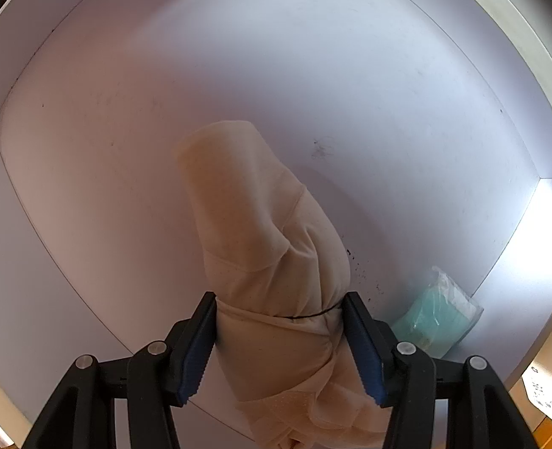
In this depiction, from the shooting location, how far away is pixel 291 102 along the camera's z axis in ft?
0.476

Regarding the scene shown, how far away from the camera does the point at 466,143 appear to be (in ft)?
0.488

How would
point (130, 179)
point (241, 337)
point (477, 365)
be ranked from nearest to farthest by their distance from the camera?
point (477, 365), point (241, 337), point (130, 179)

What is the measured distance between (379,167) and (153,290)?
6.29 inches

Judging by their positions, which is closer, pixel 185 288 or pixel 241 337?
pixel 241 337

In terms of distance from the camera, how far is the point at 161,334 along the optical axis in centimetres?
15.0

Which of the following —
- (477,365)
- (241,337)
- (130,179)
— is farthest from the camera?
(130,179)

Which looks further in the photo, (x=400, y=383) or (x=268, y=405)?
(x=268, y=405)

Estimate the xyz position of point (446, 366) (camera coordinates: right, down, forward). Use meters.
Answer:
(0.055, 0.046, 0.062)

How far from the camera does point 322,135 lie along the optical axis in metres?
0.147

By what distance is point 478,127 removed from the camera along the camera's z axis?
14.8 centimetres

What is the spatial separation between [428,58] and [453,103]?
0.132 feet

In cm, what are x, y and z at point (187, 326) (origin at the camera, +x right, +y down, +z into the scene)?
(-3.3, 3.7, 8.8)

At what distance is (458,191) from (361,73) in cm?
10.6

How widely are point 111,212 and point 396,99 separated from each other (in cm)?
20.0

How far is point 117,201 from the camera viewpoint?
0.473 feet

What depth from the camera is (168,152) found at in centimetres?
14.4

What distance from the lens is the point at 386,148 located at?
148mm

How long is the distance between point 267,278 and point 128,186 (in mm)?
110

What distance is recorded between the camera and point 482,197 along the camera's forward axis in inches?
5.98

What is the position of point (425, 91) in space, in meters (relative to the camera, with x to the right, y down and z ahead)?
(0.106, -0.095, 0.146)

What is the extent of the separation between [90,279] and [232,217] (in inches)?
5.22

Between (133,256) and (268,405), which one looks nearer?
(268,405)
